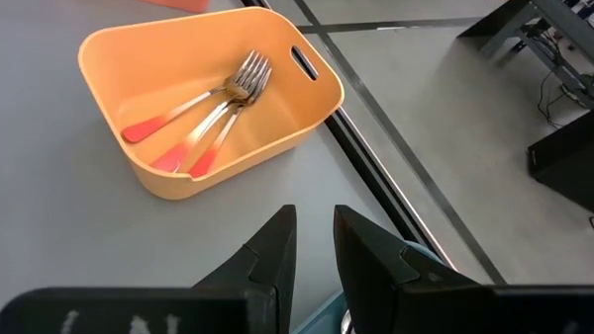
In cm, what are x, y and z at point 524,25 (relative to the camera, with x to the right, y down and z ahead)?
(170.7, -106.6, 243.0)

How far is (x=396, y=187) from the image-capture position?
367 millimetres

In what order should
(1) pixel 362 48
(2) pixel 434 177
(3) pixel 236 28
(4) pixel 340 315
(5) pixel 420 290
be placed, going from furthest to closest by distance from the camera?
(1) pixel 362 48 → (2) pixel 434 177 → (3) pixel 236 28 → (4) pixel 340 315 → (5) pixel 420 290

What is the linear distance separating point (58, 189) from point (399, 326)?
288 mm

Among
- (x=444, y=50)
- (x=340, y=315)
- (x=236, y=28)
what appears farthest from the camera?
(x=444, y=50)

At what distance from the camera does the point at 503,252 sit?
1.603m

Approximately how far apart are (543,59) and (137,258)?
304.6 cm

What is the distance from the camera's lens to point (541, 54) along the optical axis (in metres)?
2.414

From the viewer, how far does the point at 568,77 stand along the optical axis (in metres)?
2.347

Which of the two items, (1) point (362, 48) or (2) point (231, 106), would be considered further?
(1) point (362, 48)

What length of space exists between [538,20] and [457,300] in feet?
10.577

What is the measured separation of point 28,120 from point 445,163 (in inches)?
72.36

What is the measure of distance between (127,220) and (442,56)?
2.550 meters

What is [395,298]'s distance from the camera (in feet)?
0.212

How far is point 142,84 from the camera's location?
1.015 feet

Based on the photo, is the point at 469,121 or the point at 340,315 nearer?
the point at 340,315

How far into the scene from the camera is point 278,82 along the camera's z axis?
0.377 meters

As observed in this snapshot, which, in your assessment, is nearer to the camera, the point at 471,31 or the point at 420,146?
the point at 420,146

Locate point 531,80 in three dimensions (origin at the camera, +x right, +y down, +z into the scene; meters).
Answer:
(1.922, -0.711, 2.658)

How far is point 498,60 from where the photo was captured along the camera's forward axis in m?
2.641

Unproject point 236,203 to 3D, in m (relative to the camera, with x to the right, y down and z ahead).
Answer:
(-0.058, 0.034, 0.305)

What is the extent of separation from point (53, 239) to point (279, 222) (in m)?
0.234

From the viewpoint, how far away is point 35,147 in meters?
0.265
